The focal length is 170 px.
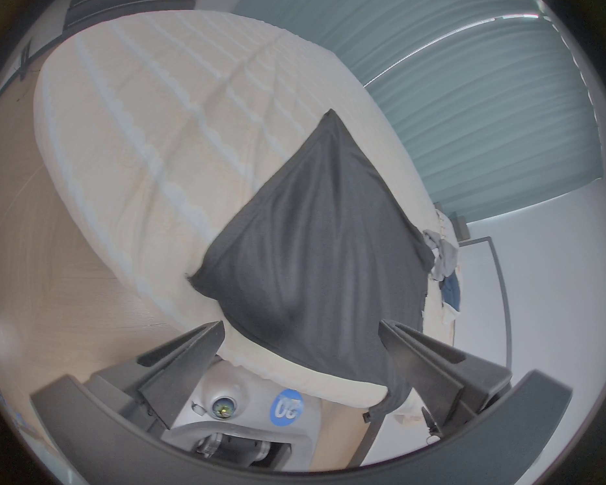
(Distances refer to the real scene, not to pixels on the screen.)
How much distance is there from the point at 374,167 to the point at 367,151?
0.07 meters

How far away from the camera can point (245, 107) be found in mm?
181

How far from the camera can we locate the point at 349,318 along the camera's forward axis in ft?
0.71

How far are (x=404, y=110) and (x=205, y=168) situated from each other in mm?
1661

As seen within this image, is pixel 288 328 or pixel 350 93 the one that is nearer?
pixel 288 328

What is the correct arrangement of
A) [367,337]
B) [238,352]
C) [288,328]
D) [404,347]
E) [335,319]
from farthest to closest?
[367,337]
[335,319]
[288,328]
[238,352]
[404,347]

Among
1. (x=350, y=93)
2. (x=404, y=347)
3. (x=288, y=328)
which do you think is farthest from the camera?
(x=350, y=93)

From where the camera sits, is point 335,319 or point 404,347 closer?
point 404,347

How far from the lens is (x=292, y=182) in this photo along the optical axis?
0.661ft

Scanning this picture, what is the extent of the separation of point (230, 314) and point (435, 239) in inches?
31.49

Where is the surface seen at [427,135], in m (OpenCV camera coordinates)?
(1.069, -0.917, 1.087)

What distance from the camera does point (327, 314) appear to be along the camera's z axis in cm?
19.2

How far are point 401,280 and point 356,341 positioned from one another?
21.6 centimetres

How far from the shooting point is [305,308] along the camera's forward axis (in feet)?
0.57

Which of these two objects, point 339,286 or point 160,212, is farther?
point 339,286

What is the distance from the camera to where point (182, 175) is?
124 mm

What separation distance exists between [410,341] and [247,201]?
0.554 ft

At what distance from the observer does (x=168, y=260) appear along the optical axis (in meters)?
0.11

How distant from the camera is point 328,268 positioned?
20.9 centimetres

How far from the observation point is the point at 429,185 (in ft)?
4.51

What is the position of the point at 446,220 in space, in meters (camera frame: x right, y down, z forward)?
(1.220, -0.184, 1.157)

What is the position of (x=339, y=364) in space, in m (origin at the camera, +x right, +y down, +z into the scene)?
(0.049, 0.160, 0.190)

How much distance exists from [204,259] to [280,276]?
0.07 m
